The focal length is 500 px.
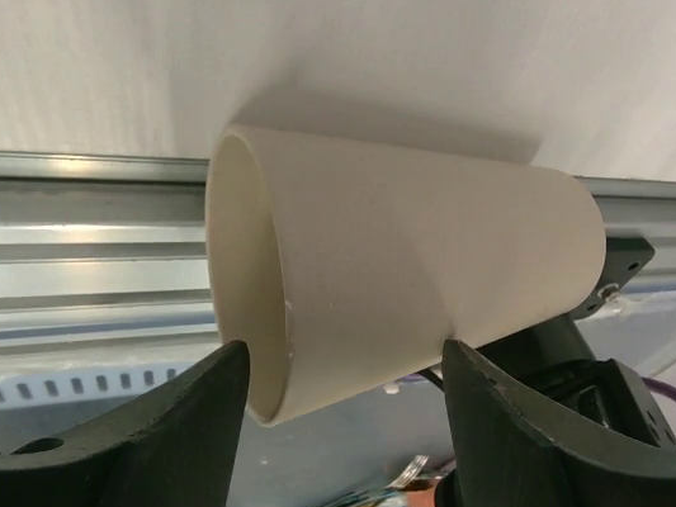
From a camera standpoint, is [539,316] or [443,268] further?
[539,316]

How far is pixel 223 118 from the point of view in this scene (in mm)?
156

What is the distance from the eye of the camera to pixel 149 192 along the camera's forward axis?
173 millimetres

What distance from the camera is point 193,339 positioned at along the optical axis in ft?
0.790

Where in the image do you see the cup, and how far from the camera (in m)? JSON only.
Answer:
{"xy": [395, 273], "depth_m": 0.120}

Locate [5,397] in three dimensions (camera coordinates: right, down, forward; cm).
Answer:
(-16.0, 6.9, 24.0)

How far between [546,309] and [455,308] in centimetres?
5.1

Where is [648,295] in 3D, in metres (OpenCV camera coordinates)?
(0.219, 0.030, 0.339)

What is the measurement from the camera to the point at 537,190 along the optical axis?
0.162 meters

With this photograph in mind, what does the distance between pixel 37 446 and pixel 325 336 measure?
57mm

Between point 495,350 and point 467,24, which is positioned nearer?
point 467,24

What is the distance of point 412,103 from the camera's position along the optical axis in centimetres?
16.8

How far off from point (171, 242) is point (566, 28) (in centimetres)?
15.5

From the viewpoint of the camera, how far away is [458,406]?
0.127m

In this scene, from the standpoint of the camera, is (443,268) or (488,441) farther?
(443,268)

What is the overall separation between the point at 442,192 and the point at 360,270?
0.038 meters

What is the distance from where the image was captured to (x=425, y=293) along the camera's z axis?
0.412ft

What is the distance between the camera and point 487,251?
13.8 cm
